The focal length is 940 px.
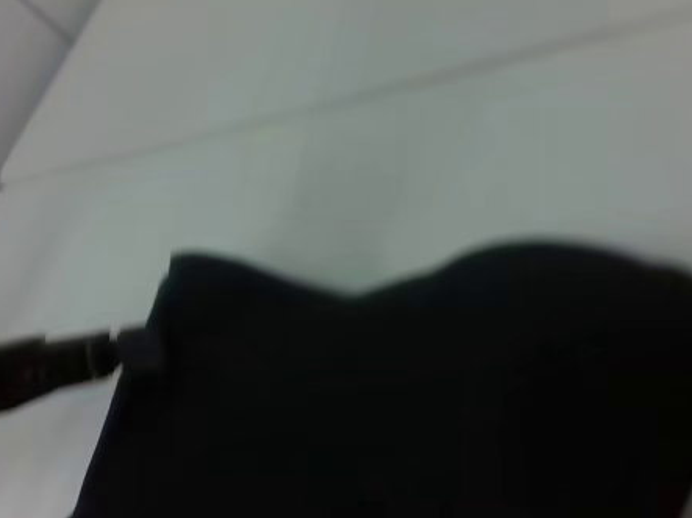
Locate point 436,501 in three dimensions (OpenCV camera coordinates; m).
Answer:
(0.030, 0.079, 0.309)

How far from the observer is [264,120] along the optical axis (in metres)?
0.565

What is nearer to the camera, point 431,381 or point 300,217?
point 431,381

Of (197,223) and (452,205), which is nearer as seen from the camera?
(452,205)

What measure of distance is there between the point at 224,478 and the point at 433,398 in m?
0.100

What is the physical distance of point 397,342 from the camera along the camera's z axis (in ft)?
1.182

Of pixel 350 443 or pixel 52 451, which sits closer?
pixel 350 443

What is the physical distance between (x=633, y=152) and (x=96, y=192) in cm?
42.4

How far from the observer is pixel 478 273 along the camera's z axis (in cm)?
35.1

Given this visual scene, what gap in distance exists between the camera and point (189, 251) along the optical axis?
0.533 metres

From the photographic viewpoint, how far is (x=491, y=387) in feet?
1.034

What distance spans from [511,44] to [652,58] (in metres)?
0.082

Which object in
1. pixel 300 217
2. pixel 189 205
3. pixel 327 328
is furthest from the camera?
pixel 189 205

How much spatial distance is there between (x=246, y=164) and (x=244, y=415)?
7.85 inches

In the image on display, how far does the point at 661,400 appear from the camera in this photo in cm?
28.1

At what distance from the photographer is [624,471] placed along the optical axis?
276 mm

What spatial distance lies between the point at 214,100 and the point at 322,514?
0.358m

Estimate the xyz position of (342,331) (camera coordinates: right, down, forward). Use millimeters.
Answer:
(-1, 30, 383)

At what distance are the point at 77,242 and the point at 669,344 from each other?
1.495 ft

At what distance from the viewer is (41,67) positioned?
910mm

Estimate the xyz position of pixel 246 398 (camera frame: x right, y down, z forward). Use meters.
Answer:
(-0.042, 0.059, 0.397)

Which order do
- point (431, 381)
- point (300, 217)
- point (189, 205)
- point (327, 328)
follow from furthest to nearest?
point (189, 205)
point (300, 217)
point (327, 328)
point (431, 381)

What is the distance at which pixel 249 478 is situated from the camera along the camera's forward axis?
370 millimetres
